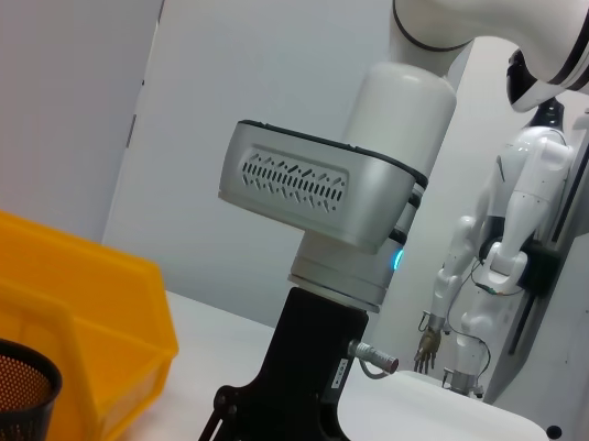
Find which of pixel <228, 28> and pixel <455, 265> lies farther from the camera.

pixel <455, 265>

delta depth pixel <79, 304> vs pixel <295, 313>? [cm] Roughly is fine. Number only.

13

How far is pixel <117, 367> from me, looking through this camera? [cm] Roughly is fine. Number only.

51

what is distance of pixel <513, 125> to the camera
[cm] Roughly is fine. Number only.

257

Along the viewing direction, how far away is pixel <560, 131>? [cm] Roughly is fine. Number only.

201

